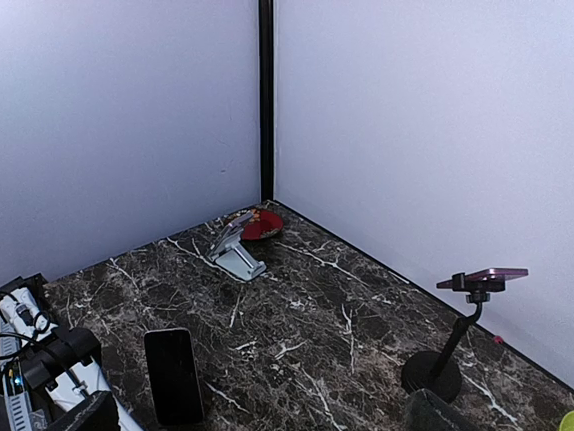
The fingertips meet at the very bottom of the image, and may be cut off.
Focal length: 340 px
| the phone at (176, 394) left-right relation to gripper | left |
| camera depth of the phone at (176, 394) (centimetres) | 45.0 |
